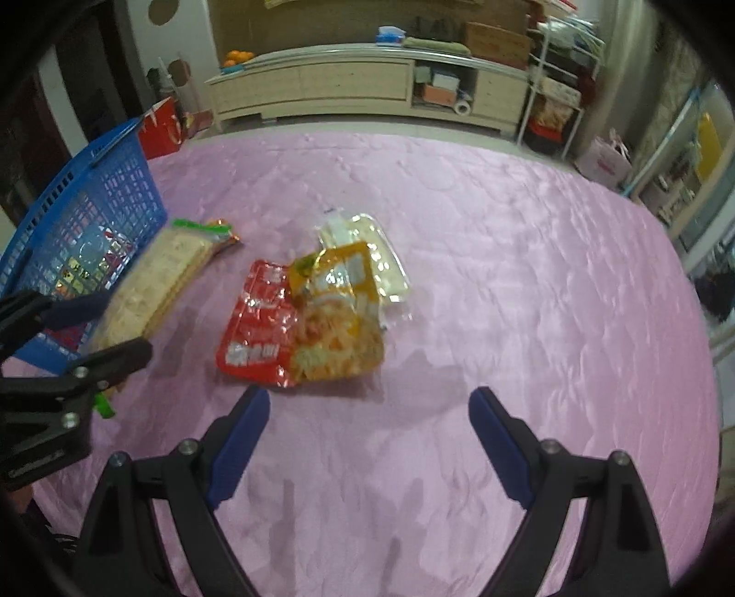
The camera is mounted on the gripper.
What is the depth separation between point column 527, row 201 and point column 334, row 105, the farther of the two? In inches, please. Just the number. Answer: 36
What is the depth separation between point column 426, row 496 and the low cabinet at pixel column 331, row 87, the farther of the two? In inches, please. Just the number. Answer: 37
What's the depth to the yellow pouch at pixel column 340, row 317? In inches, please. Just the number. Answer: 7
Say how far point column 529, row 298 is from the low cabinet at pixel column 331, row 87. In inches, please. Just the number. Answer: 57
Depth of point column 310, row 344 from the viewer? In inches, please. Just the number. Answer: 7
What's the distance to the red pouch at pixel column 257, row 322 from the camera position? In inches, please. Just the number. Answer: 7
